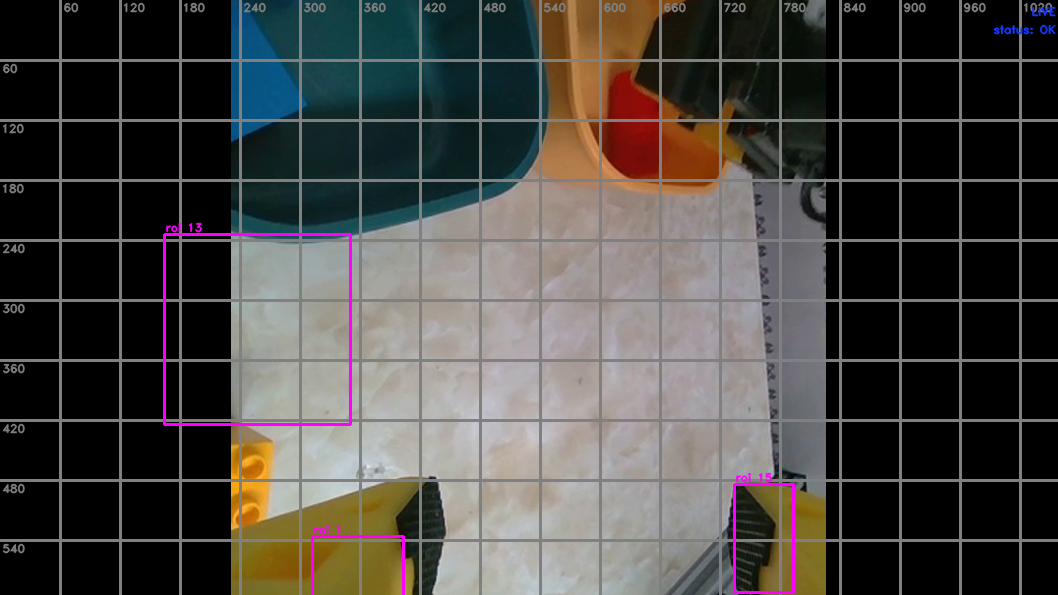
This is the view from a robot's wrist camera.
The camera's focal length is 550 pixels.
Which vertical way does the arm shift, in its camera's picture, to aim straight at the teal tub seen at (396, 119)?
Up.

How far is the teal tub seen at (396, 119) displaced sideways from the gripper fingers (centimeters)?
Left by 9.1 cm.

